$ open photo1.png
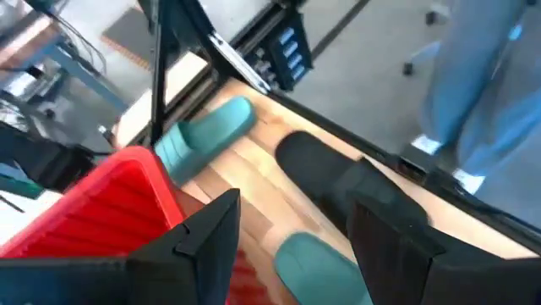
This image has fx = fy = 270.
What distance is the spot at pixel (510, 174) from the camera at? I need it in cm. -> 112.8
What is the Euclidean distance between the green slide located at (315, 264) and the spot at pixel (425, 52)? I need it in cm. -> 150.8
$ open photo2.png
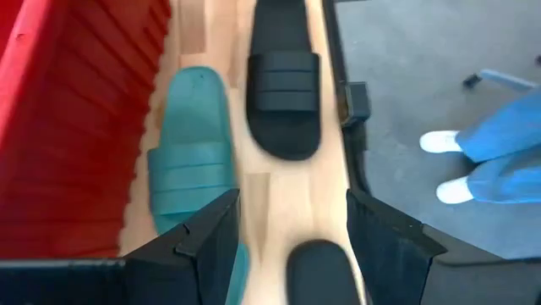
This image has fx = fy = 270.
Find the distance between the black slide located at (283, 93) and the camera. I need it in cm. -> 33.4
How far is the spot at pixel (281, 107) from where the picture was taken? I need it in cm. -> 33.3
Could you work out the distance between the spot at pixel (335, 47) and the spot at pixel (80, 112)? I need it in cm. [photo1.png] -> 205.1
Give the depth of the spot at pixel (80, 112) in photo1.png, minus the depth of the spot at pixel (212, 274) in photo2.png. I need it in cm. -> 214.3
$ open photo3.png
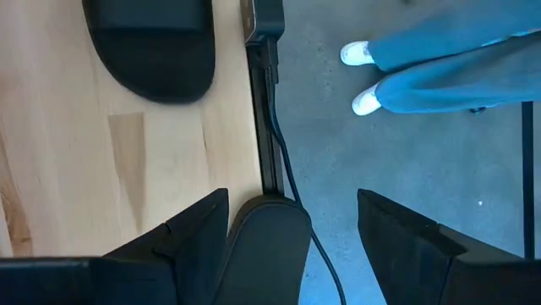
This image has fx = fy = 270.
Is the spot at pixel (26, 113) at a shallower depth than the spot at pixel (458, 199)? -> Yes.
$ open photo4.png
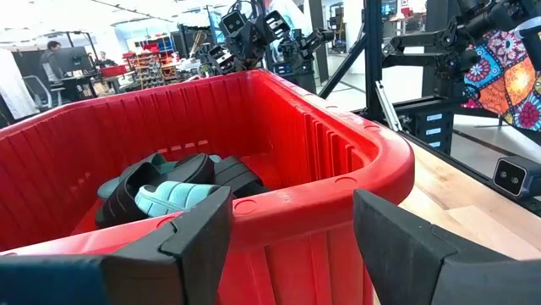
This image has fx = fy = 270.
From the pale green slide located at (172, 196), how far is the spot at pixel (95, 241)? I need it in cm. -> 21.0
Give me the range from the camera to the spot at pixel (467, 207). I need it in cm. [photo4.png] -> 38.1
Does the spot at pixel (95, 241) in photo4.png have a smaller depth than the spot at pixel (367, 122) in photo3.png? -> Yes.
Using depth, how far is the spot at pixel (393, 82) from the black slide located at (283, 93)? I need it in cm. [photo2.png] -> 121.7
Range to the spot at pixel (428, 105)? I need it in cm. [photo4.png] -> 73.3
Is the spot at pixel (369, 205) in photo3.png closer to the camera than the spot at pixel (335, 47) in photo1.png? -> Yes.
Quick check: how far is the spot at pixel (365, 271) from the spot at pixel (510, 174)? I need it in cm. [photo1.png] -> 141.6
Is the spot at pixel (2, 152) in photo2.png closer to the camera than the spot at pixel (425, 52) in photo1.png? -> Yes.
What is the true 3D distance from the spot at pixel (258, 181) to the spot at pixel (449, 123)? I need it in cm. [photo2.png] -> 128.6
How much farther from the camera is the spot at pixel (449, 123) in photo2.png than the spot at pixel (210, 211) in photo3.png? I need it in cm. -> 121.8
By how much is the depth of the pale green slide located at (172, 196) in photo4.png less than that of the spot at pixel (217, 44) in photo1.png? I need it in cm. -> 21.4
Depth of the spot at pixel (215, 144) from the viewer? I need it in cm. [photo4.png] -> 57.6
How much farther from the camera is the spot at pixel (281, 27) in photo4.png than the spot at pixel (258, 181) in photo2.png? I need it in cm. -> 20.3
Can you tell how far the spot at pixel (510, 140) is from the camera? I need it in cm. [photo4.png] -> 241.8
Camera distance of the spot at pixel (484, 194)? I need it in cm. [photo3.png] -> 143.7
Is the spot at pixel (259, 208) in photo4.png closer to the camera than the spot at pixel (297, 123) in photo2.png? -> Yes.
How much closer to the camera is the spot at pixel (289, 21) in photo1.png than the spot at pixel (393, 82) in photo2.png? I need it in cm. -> 69.8
